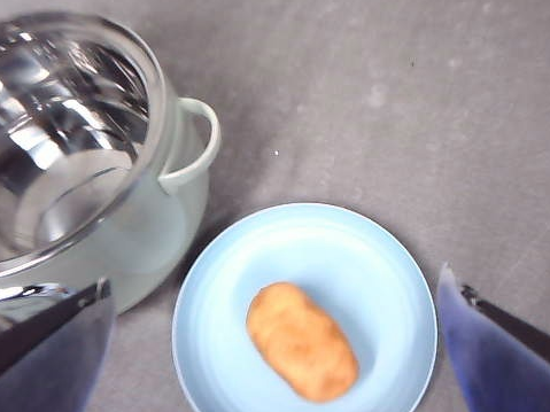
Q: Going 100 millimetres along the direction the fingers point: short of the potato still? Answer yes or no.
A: Yes.
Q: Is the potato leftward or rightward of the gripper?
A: Right.
